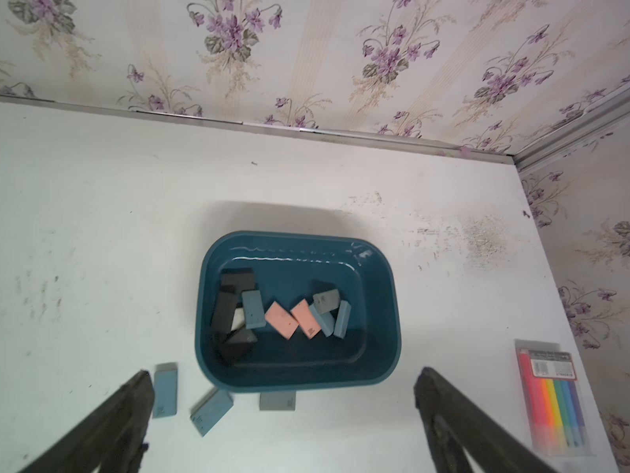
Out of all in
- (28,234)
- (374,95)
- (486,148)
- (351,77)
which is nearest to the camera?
(28,234)

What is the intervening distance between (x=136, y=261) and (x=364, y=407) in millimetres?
352

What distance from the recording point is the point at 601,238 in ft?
1.856

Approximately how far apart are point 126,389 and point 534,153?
2.667 feet

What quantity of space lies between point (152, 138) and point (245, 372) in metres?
0.338

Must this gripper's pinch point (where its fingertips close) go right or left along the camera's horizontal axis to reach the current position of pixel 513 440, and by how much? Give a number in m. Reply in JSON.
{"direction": "right", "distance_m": 0.058}

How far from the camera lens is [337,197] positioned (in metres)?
0.453

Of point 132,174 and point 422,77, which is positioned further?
point 422,77

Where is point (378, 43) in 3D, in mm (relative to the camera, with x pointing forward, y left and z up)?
(383, -88, 255)

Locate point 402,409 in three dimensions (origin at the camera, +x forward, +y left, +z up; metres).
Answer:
(0.387, -0.118, -0.224)

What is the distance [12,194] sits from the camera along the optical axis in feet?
0.965

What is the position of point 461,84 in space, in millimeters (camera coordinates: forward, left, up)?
(475, -244, 241)

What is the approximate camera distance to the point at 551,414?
0.449m

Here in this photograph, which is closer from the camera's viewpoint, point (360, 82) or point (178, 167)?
point (178, 167)

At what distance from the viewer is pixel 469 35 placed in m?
0.396

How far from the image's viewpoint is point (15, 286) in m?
0.271

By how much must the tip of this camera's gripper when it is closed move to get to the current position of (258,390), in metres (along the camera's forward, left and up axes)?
(0.176, 0.050, -0.099)

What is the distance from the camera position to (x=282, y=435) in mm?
325

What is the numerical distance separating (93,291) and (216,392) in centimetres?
18.9

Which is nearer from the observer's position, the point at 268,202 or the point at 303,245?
the point at 303,245

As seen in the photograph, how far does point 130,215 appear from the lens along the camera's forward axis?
335 mm

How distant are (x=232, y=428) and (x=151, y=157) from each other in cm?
35.8

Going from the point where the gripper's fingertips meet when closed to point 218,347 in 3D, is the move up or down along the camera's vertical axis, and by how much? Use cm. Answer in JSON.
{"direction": "down", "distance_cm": 7.7}

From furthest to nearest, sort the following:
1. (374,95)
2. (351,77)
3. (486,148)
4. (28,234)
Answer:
(486,148) → (374,95) → (351,77) → (28,234)

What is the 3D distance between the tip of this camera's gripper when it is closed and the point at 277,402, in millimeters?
273

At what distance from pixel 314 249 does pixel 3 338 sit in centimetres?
37.1

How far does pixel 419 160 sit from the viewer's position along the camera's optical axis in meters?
0.541
